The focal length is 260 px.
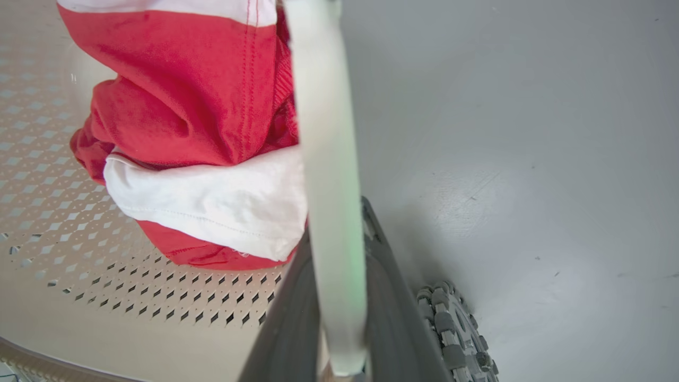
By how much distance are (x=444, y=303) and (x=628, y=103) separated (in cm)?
29.2

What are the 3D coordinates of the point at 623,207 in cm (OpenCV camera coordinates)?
(33.9, 2.4, 29.9)

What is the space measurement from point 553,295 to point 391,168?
28.9 cm

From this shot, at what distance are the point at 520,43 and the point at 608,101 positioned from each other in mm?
115

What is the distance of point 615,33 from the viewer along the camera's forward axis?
0.247 metres

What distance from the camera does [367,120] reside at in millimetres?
312

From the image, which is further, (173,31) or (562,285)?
(562,285)

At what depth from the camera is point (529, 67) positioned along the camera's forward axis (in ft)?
0.894

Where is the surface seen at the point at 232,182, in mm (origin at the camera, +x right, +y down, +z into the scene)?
(-81, -4, 202)

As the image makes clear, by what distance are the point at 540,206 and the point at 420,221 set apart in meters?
0.141

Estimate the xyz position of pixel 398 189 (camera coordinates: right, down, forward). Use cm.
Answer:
(7.8, 0.2, 33.8)

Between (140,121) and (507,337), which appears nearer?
(140,121)

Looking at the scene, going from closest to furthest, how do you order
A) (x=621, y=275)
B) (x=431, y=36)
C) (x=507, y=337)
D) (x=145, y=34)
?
(x=145, y=34) < (x=431, y=36) < (x=621, y=275) < (x=507, y=337)

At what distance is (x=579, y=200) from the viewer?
304 mm

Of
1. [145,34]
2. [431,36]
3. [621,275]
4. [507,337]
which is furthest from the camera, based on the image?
[507,337]

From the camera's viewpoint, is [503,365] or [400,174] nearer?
[400,174]

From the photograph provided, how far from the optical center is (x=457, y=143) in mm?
305

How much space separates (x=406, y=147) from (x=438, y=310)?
7.33 inches

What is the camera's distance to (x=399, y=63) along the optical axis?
11.25 inches

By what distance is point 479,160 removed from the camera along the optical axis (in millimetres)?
308

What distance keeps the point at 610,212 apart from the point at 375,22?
35.3cm

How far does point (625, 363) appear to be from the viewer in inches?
14.68

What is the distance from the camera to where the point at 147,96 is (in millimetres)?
185
